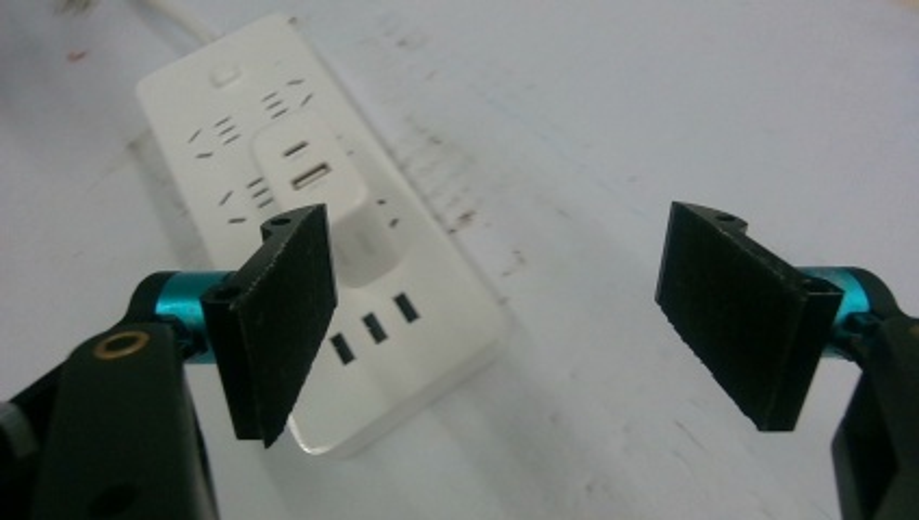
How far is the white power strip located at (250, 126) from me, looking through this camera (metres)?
0.222 m.

